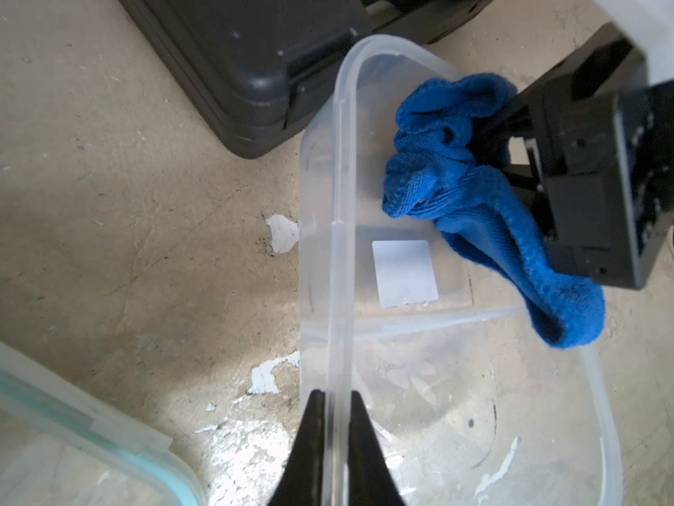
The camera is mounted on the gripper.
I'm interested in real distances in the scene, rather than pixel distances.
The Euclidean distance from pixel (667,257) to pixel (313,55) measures 43.4 cm.
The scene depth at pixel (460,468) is 18.8 cm.
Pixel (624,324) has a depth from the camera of 27.0 cm.
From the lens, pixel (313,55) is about 10.5 cm away.
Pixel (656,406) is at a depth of 27.6 cm.
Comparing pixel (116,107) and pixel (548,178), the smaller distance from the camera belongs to pixel (548,178).
